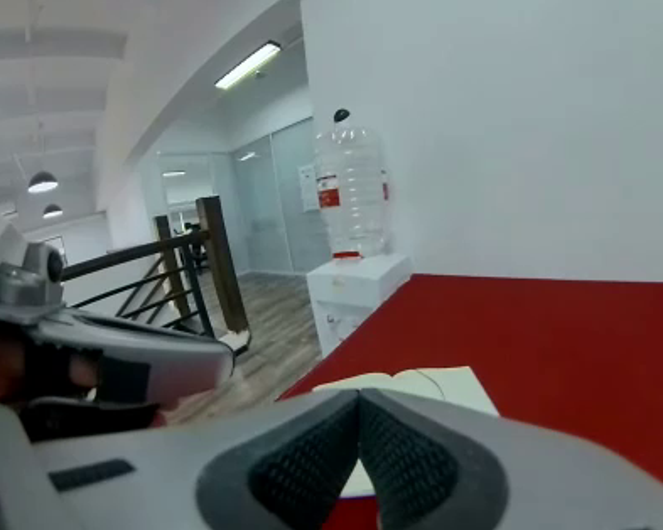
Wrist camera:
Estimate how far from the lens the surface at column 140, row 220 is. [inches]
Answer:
About 142.0 in.
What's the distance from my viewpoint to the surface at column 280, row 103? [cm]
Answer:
About 356.3 cm.
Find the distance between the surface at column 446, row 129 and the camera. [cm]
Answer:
About 75.7 cm.
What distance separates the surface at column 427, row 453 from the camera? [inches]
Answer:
About 2.4 in.
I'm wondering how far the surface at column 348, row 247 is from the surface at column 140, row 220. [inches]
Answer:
About 165.7 in.
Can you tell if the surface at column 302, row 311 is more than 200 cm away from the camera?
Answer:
Yep.
